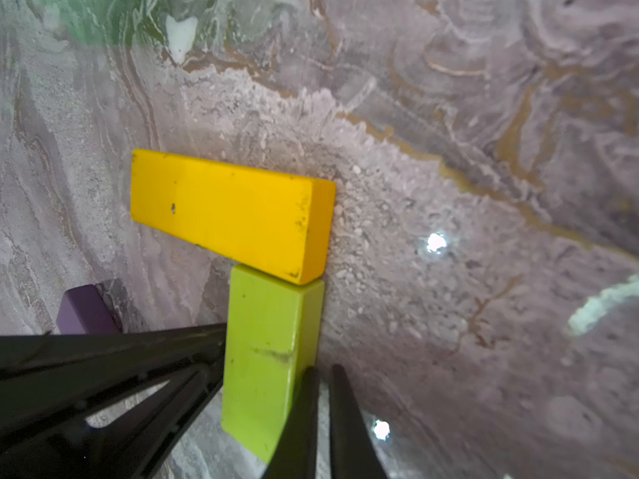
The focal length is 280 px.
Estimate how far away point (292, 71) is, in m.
0.096
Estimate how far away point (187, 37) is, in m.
0.119
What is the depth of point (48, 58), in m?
0.184
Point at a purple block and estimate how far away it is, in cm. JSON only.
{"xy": [85, 309], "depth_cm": 16.5}
